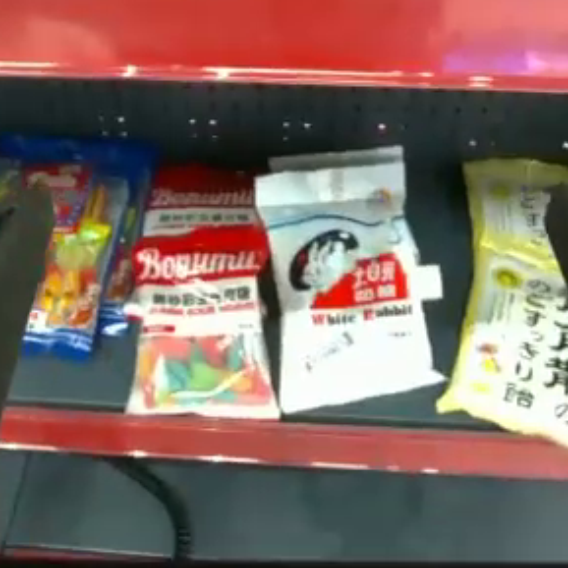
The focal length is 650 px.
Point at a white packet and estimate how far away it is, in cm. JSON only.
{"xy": [356, 352], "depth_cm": 55.3}
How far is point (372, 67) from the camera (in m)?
0.214
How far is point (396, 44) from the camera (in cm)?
21.0
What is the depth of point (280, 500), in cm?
89.2
